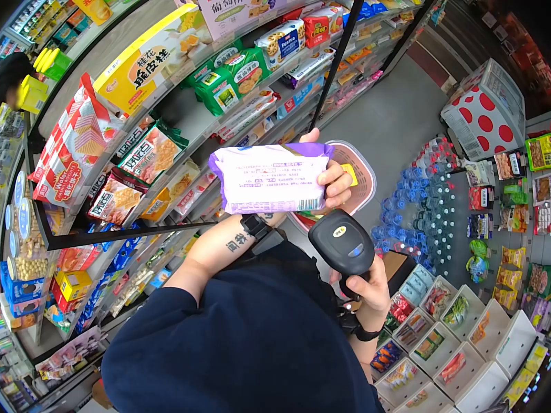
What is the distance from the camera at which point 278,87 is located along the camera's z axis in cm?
66.9

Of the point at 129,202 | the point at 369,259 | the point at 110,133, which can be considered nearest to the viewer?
the point at 369,259

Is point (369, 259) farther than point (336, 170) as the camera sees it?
No

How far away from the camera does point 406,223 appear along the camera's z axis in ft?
5.20

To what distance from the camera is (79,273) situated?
0.45 meters

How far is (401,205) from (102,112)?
5.476ft

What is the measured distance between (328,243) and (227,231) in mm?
207

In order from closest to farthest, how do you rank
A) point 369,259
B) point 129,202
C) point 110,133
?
1. point 369,259
2. point 110,133
3. point 129,202

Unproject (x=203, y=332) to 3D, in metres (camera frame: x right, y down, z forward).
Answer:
(-0.077, 0.137, 0.191)

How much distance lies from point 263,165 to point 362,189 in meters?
0.78

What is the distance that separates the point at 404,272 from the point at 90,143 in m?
1.54

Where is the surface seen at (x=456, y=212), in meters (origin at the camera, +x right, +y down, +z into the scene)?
(1.460, 0.025, 1.241)

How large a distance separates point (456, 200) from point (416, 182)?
0.42m

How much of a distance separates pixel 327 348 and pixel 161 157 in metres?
0.50

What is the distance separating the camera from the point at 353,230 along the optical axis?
0.27 metres

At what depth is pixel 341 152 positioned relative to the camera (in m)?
0.94

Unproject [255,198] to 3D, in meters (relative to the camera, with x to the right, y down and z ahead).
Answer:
(-0.029, -0.012, 0.308)

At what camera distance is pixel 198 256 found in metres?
0.39

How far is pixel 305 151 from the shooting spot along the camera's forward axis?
295mm

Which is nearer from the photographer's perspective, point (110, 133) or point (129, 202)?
point (110, 133)

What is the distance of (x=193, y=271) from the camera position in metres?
0.35

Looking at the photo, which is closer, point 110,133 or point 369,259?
point 369,259

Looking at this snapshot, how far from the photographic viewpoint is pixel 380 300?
0.28 metres
